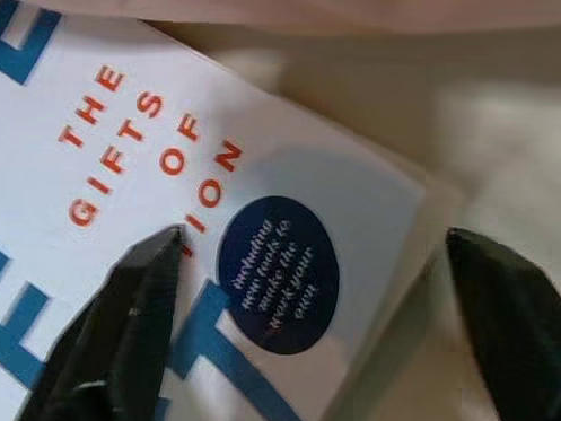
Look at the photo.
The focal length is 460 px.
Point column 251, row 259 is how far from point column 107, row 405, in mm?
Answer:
41 millimeters
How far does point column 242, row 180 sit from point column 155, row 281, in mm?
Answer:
29 millimeters
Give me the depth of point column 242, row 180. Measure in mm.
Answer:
102 millimeters
